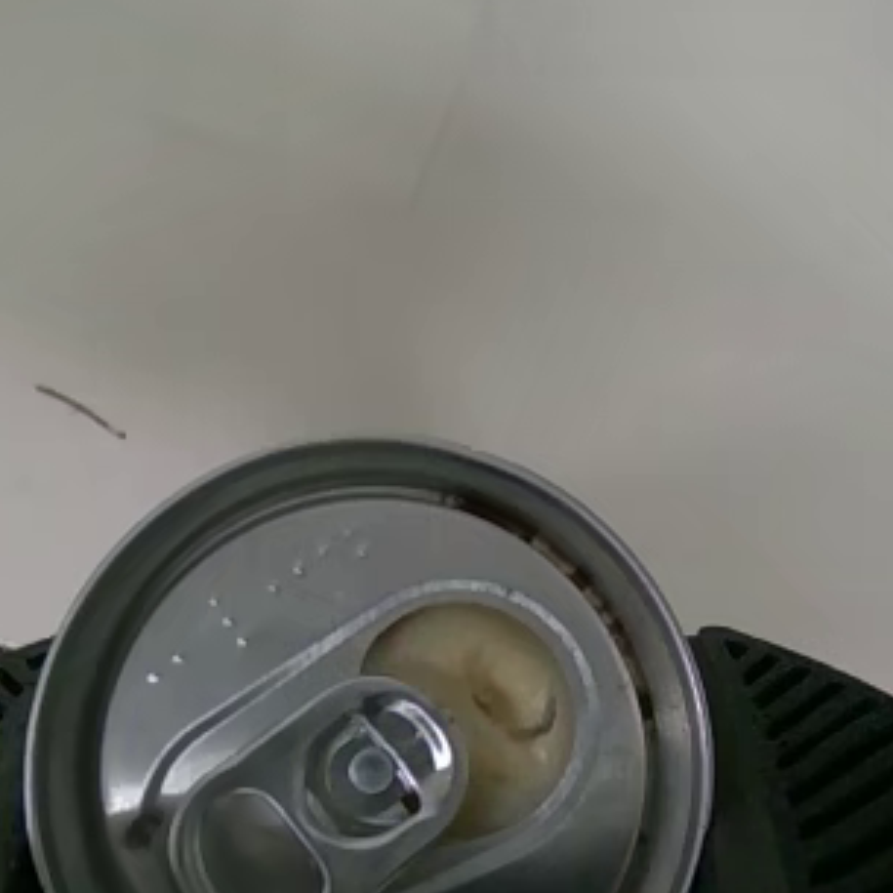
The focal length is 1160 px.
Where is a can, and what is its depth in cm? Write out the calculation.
Position in the image: (370, 789)
Endpoints: (27, 778), (710, 778)
Apparent span = 710 - 27 = 683 px
True span ~ 5.4 cm
Distance = focal length * true span / apparent span = 1160 * 5.4 / 683 = 9.2 cm
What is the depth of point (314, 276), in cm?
26.2
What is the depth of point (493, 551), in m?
0.10
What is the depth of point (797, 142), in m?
0.27
